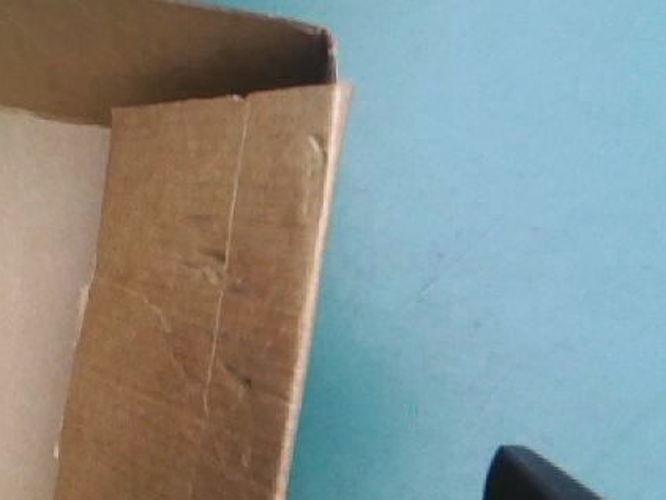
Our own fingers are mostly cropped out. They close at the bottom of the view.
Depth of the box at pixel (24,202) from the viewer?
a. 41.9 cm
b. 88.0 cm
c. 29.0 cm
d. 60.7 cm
c

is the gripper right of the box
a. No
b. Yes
b

